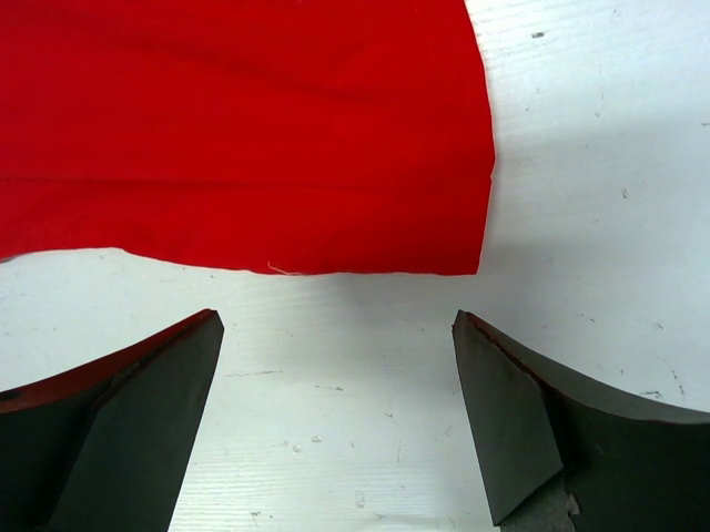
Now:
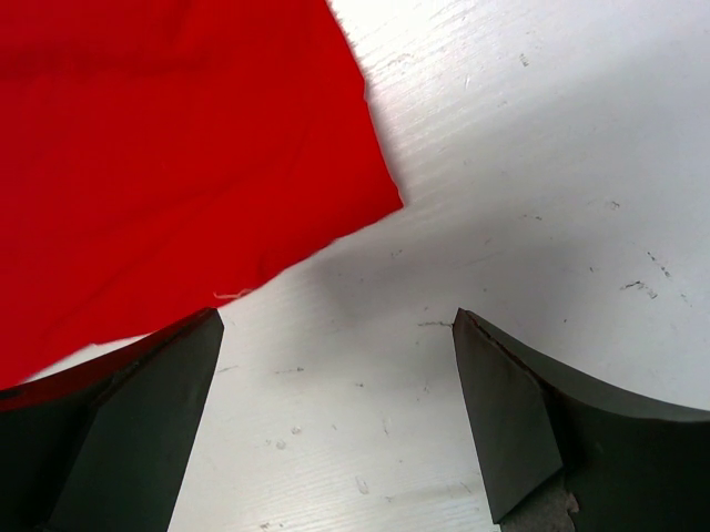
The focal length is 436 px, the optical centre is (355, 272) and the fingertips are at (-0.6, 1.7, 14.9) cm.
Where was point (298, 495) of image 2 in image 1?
[297, 495]
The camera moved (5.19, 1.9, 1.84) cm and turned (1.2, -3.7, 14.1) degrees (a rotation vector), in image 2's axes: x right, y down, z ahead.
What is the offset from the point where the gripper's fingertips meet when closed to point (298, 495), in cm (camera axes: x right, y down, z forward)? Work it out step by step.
Same point in image 1: (297, 495)
Lens distortion: small
Without the rotation = (297, 495) rotated by (-1.2, 3.7, -14.1) degrees = (382, 510)
Disparity in x = 382 − 298 = 84 px
Pixels from centre = 382 − 355 = 27 px
Depth = (focal length × move right − pixels from centre × move ahead) ÷ disparity = (436 × 5.19 − 27 × 1.84) ÷ 84 = (2262.84 − 49.68) ÷ 84 = 2213.16 ÷ 84 = 26.3 cm
Right of the camera ≈ -3.4 cm
Down from the camera ≈ 13.6 cm
From the fingertips = (right, down, depth) − fingertips = (-3.4, 13.6, 26.3) − (-0.6, 1.7, 14.9) = (-2.8, 11.9, 11.4) cm
Is that point where the fingertips would close? no
